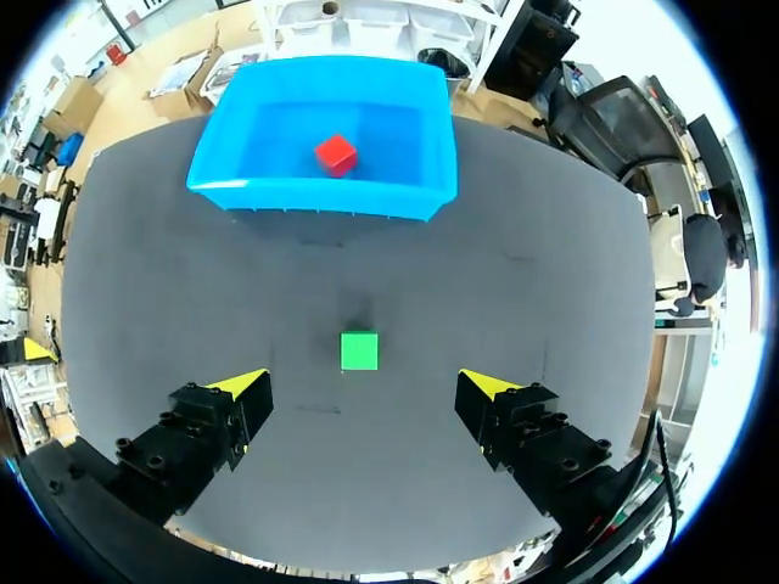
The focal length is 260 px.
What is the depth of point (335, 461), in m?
0.215
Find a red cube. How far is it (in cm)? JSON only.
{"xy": [337, 153], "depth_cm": 21.2}
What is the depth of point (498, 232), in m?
0.248
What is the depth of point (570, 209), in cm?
26.0
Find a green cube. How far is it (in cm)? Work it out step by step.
Pixel: (358, 351)
Opposite edges: (359, 331), (359, 370)
Size in the image = 370 - 331 = 39 px
Real size: about 3.2 cm
Distance from the camera = focal length * real size / size in the image = 260 * 3.2 / 39 = 21.3 cm
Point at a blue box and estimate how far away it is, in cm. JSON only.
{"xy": [323, 197], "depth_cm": 20.1}
